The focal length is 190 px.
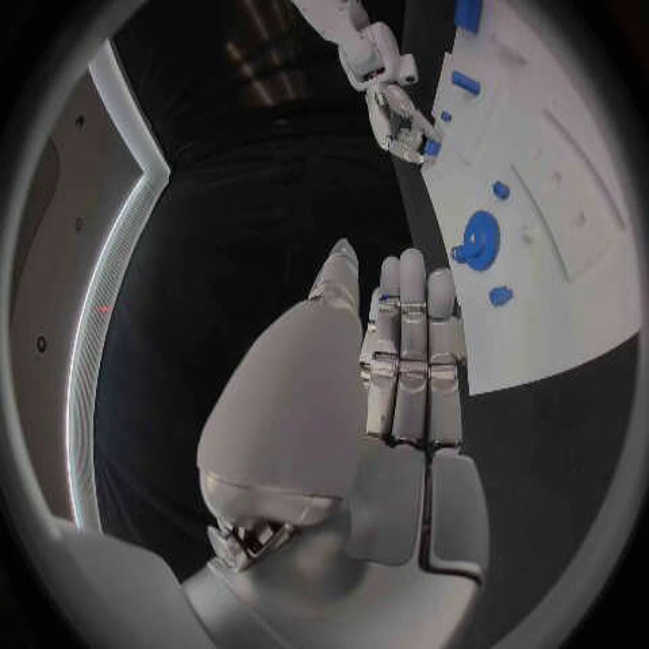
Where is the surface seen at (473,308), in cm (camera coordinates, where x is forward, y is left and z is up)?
(20.3, -19.6, 1.7)

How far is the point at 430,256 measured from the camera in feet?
1.132

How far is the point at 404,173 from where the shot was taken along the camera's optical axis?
1.446 ft

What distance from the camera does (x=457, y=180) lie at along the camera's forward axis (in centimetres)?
21.1

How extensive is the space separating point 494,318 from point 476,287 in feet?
0.149

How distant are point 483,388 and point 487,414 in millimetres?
30

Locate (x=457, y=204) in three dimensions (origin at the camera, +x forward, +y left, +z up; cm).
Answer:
(22.3, -20.1, 15.0)

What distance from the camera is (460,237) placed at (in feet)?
0.746

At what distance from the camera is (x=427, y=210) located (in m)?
0.339

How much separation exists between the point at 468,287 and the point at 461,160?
0.154 m

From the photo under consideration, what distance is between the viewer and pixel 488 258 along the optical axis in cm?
15.8

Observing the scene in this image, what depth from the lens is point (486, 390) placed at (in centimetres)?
17.6

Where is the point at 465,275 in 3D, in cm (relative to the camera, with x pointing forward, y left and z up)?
(21.8, -19.6, 5.7)

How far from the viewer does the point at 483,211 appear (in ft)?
0.526

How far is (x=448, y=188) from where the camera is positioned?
9.48 inches
